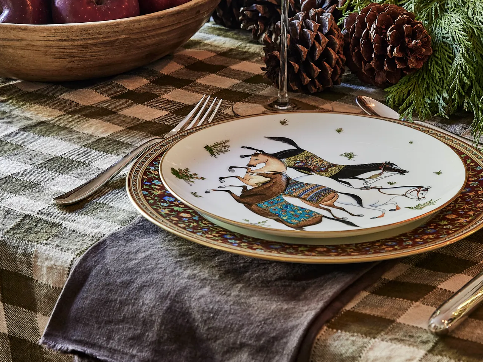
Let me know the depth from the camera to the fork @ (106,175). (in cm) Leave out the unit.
93.9
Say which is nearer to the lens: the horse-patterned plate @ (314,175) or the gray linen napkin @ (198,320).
gray linen napkin
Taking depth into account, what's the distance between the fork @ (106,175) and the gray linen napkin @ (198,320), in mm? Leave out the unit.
180
